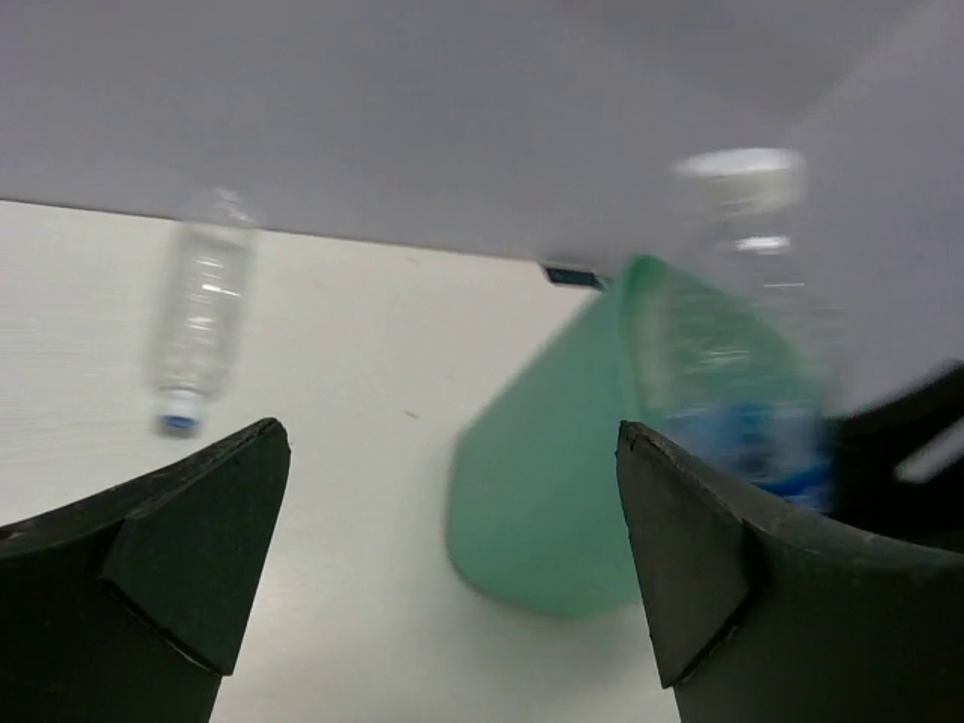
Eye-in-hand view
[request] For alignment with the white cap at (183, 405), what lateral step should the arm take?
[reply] 22.2 cm left
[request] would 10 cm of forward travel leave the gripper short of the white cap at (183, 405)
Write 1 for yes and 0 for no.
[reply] 1
